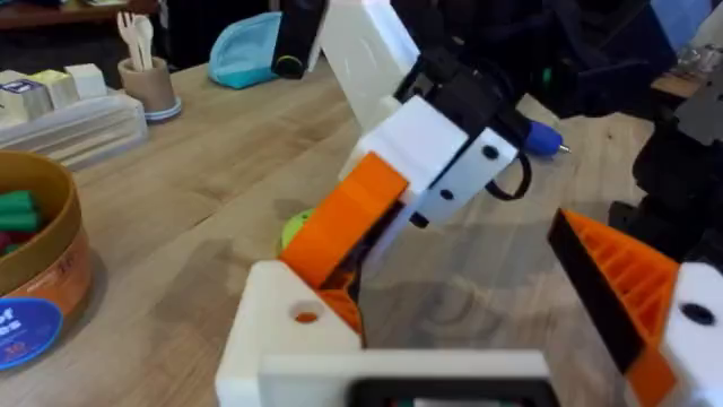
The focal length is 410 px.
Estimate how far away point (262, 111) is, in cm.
62.8
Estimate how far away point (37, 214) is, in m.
0.282
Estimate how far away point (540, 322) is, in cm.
36.9
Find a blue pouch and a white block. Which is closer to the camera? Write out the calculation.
Blue pouch: at (242, 52), depth ~ 66.7 cm
White block: at (86, 74), depth ~ 46.9 cm
Comparison: 46.9 < 66.7
Closer: white block
